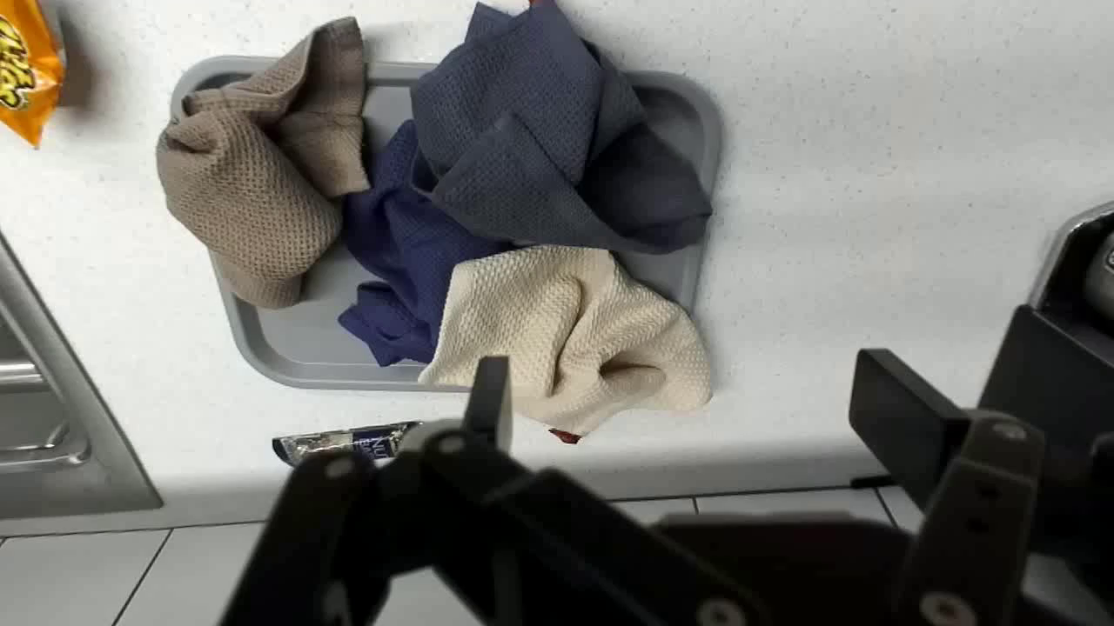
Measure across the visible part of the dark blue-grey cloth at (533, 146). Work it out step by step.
Actual size ≈ 18.4 cm
Opposite edges: (447, 55), (631, 250)
Apparent size = √((631 - 447)² + (250 - 55)²) = 268 px
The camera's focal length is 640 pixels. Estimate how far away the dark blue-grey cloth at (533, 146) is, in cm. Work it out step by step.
Depth = focal length × actual size / apparent size = 640 × 18.4 / 268 = 43.9 cm
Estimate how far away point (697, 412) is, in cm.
65.7
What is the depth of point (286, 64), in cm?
43.2
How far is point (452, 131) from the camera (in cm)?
42.3
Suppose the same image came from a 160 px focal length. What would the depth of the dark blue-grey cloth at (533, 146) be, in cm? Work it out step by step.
Depth = focal length × actual size / apparent size = 160 × 18.4 / 268 = 11.0 cm
